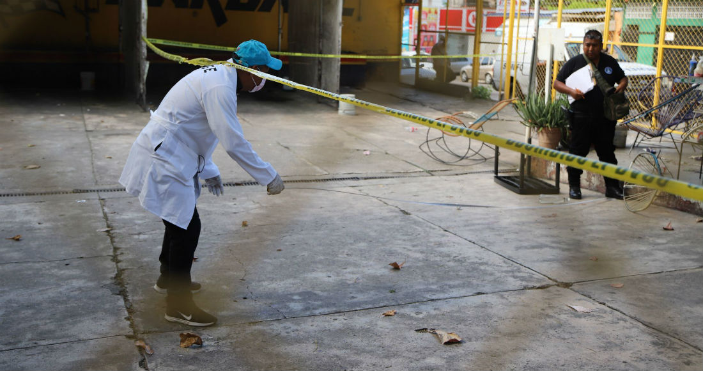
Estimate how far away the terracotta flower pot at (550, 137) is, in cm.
892.2
